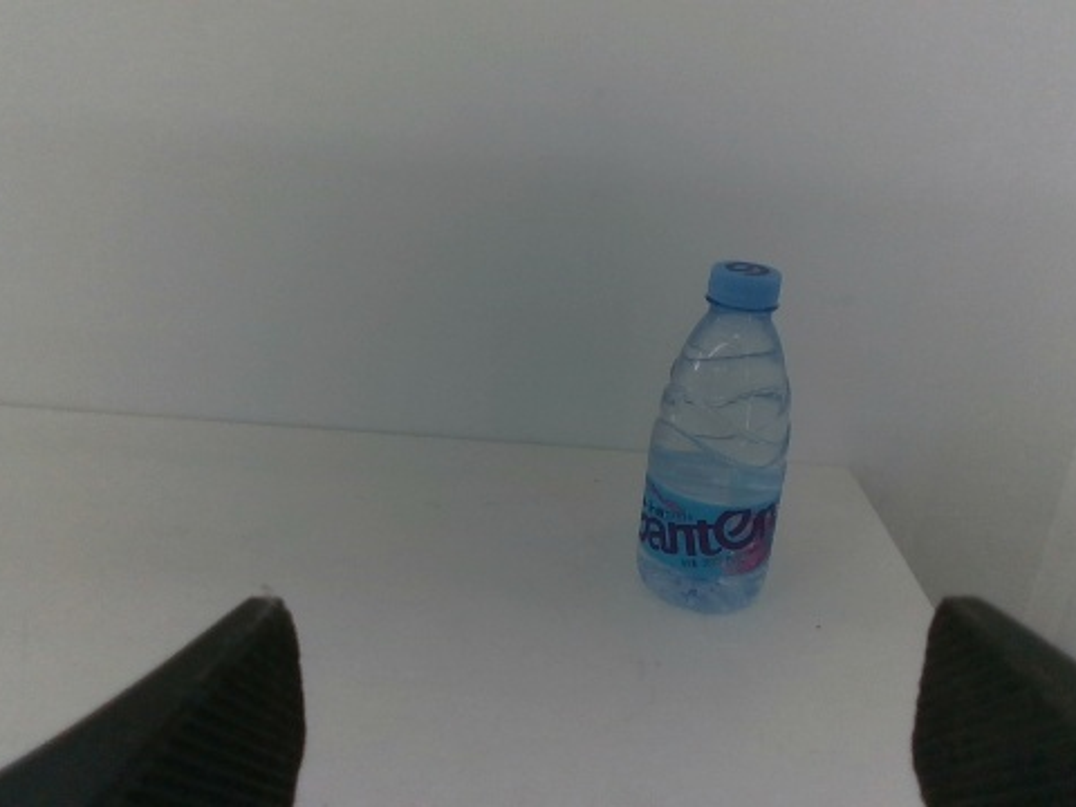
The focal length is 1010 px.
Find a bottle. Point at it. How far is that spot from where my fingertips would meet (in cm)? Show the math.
Where the fingertips would meet: pixel (615, 671), depth ≈ 11.9 cm
Bottle: pixel (720, 427), depth ≈ 44.2 cm
Ahead = object depth - fingertip depth = 44.2 - 11.9 = 32.3 cm
Right of the fingertips ≈ 6.4 cm
Down from the fingertips ≈ -2.0 cm
Total distance = √(ahead² + right² + down²) = √(32.3² + 6.4² + (-2.0)²) = 33.0 cm
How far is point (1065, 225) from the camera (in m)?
0.589
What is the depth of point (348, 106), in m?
0.568
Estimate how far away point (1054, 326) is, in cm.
61.0
